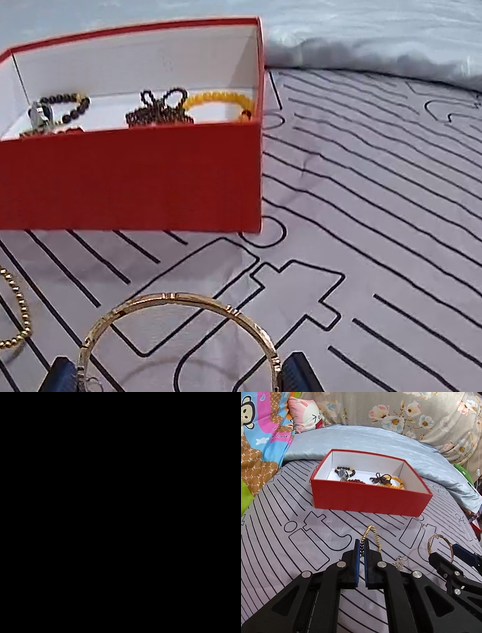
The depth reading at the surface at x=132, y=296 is 19.4 centimetres.
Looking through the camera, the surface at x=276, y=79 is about 37.5 centimetres away.
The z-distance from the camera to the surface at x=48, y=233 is 23.1 centimetres.
